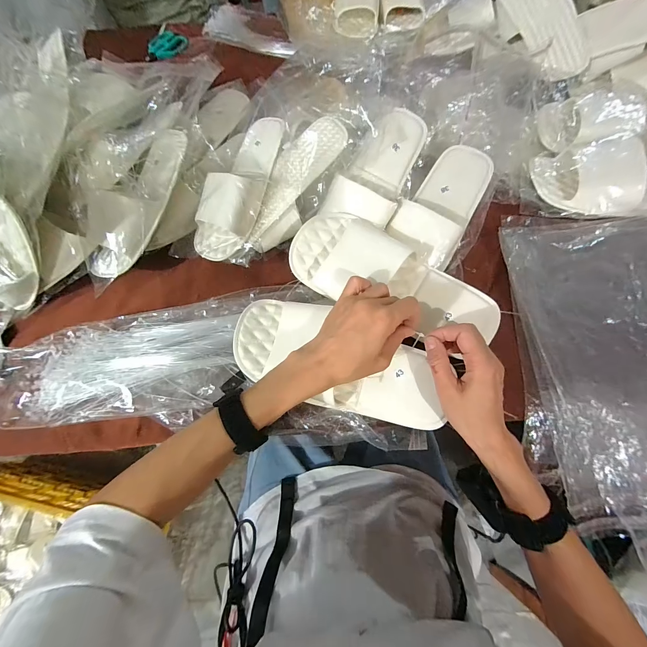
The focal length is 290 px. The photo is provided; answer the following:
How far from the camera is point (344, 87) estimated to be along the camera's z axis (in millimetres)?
439

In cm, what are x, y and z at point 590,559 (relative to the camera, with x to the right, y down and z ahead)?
(24.2, 21.3, 26.5)

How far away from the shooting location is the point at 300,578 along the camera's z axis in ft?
1.210

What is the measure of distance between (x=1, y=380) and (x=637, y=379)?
790 millimetres

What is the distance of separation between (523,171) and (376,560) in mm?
591

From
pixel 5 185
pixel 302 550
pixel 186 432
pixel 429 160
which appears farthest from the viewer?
pixel 429 160

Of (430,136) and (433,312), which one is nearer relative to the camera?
(433,312)

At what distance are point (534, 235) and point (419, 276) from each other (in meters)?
0.197

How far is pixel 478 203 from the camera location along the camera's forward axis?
0.405m

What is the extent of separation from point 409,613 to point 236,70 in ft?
3.385

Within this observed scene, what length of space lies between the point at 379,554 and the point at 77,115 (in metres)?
0.700

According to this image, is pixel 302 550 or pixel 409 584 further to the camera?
pixel 302 550

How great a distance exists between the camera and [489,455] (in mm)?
279

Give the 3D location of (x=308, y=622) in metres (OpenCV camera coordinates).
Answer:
(-0.017, 0.342, 0.335)

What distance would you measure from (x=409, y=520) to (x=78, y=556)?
1.284 ft

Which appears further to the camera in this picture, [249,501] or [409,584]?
[249,501]

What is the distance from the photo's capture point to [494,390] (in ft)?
0.911

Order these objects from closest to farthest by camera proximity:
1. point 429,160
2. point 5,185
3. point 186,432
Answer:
point 186,432 < point 5,185 < point 429,160

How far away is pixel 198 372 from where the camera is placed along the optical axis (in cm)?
36.9

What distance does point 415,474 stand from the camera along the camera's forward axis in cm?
50.0

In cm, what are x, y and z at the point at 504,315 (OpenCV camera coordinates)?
(24.1, -1.0, 38.9)

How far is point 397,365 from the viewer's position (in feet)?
1.138

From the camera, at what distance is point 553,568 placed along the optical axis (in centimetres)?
26.3
